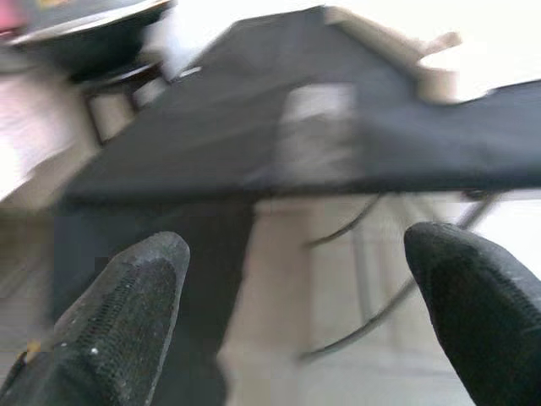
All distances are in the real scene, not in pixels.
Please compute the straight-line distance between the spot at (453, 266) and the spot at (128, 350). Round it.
Around 7 cm

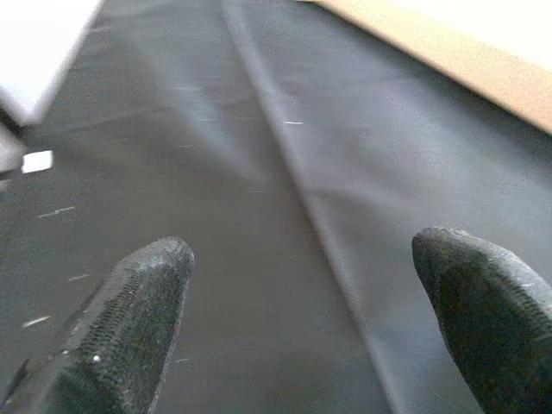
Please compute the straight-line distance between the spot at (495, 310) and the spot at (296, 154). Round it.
Around 17 cm

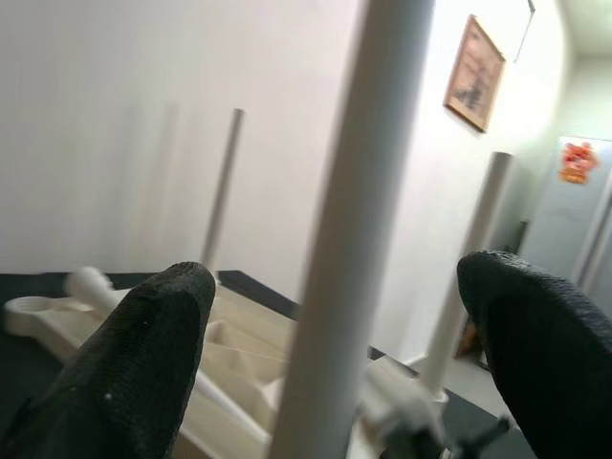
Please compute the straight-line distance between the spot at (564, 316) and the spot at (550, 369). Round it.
Around 1 cm

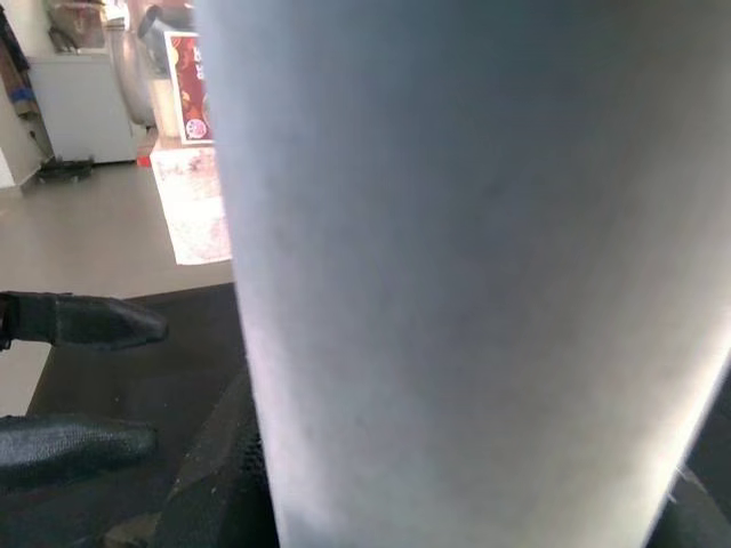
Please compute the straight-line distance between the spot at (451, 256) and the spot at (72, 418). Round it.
Around 19 cm

